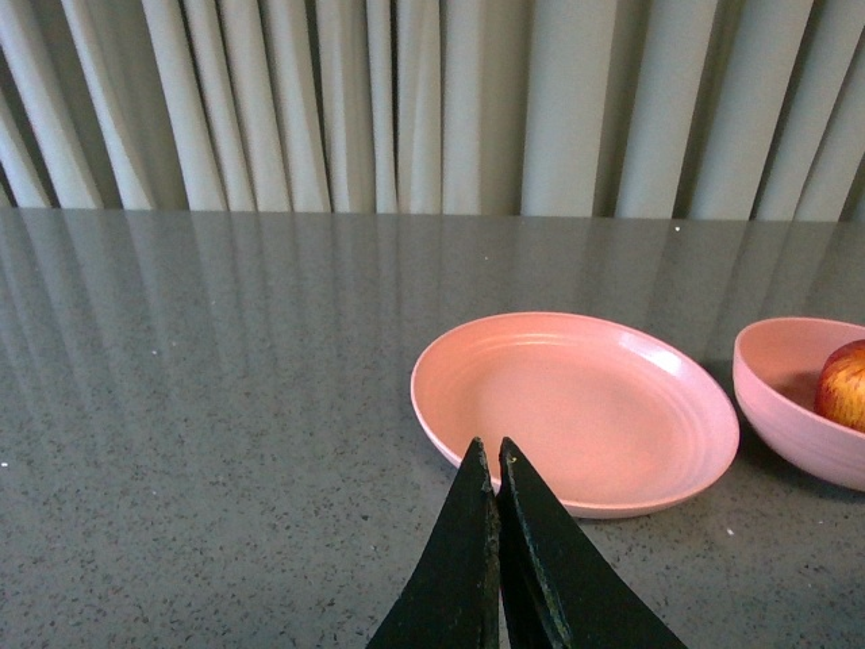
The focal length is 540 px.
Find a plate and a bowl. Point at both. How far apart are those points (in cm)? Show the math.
Plate: at (626, 426), depth ≈ 33.9 cm
Bowl: at (779, 352), depth ≈ 35.9 cm
Gap in the image plane ≈ 12.0 cm
Depth gap = 35.9 − 33.9 = 2.0 cm
Total distance = √(gap in the image plane² + depth gap²) = √(12.0² + 2.0²) = 12.2 cm
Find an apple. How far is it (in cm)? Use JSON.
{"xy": [839, 402], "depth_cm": 30.5}
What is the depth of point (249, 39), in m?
0.601
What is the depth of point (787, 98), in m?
0.643
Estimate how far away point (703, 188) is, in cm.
70.6
